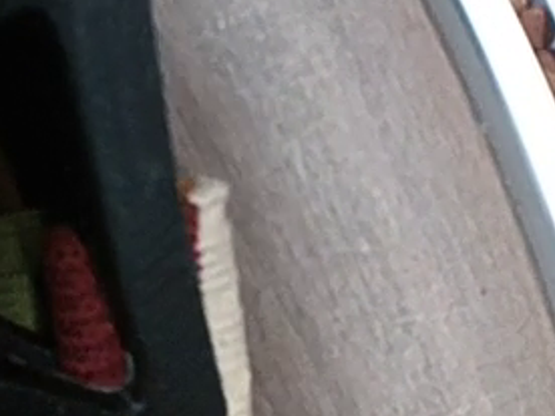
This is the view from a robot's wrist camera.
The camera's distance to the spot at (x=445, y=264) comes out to 11.1 centimetres.
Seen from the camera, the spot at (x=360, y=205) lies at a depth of 10.9 centimetres.
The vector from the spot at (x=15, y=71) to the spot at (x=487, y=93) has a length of 8.2 centimetres.
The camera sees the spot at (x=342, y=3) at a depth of 11.2 centimetres.
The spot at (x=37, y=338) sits 7.4 centimetres from the camera.
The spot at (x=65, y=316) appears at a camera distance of 7.4 centimetres.
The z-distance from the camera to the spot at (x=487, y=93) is 11.4 centimetres.
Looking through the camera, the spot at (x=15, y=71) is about 6.0 centimetres away.
